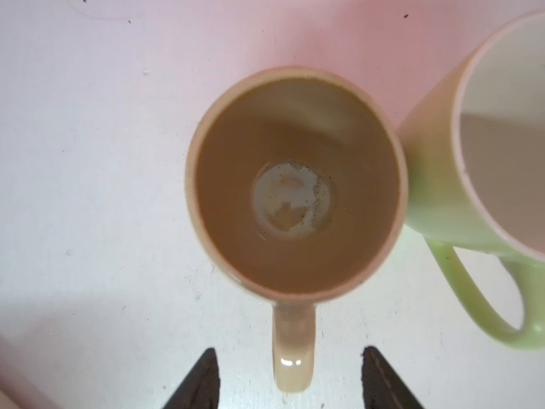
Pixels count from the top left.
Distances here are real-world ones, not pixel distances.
- direct distance point (117, 292)–point (197, 262): 5.7 cm.
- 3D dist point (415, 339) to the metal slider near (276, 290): No metal slider in this image.
- depth to the tan handle: 11.2 cm.
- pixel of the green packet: Not in the image.
- distance camera to point (271, 210): 18.6 cm.
